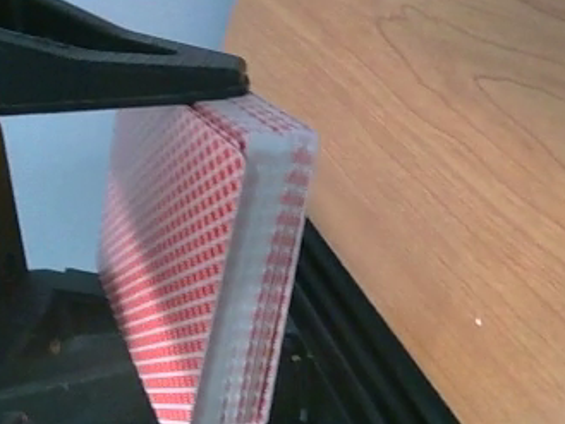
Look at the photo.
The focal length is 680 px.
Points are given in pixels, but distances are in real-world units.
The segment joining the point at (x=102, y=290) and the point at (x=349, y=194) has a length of 7.5 inches.
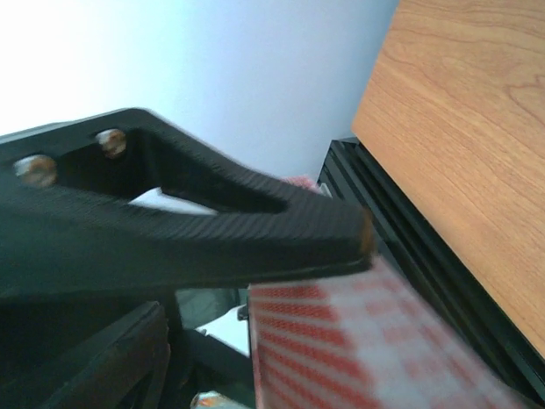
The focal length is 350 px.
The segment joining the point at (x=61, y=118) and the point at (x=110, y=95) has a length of 2.8 inches.
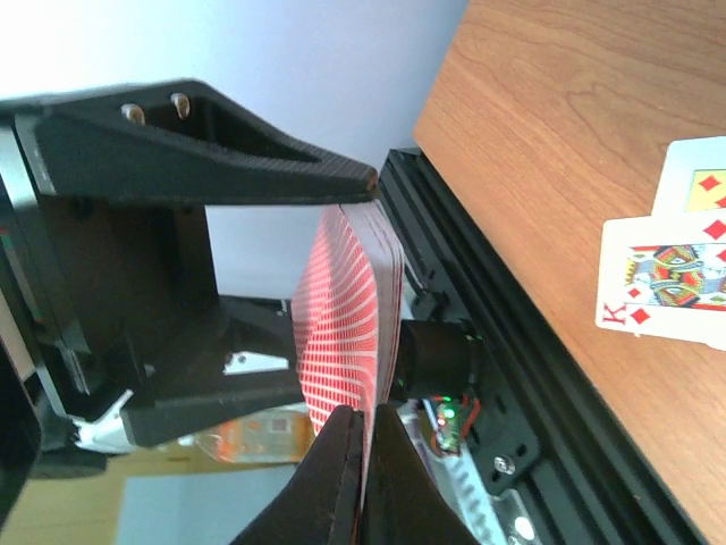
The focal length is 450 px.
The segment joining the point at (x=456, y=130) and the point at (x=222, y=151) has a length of 14.0 inches.
